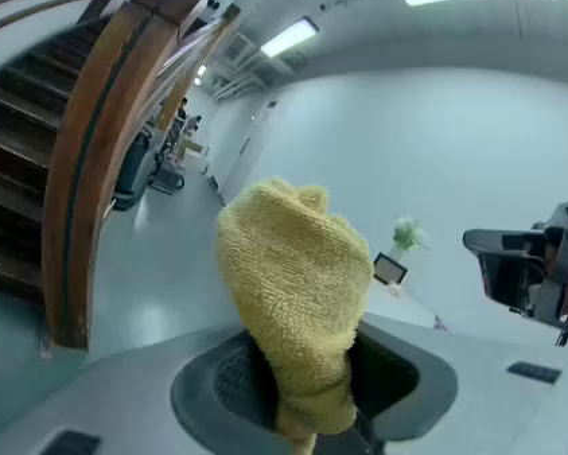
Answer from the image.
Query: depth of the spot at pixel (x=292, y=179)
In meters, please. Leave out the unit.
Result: 1.91
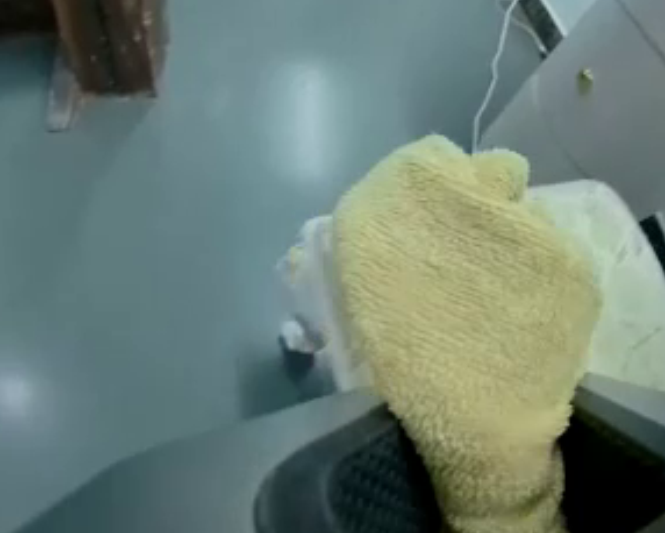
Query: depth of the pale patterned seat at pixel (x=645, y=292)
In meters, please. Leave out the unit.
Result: 0.17
